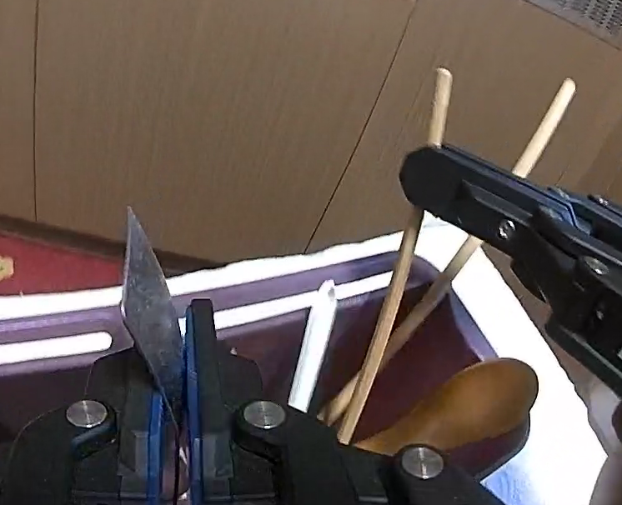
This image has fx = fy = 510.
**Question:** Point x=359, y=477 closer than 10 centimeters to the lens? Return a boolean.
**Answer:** true

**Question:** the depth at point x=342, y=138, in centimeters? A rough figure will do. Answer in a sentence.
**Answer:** In this image, the depth of point x=342, y=138 is roughly 69 centimeters.

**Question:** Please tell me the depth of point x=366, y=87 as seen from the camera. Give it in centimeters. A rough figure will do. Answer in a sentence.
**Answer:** Relative to the camera, point x=366, y=87 sits at a depth of 63 centimeters.

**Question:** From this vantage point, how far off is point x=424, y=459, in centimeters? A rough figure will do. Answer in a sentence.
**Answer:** The range from the camera to point x=424, y=459 is 8 centimeters.

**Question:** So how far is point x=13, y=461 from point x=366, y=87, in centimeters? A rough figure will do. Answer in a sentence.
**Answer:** As the crow flies, point x=13, y=461 to point x=366, y=87 is 62 centimeters.

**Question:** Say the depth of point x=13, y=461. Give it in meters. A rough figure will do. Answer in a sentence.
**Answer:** The depth of point x=13, y=461 is 0.06 meters.

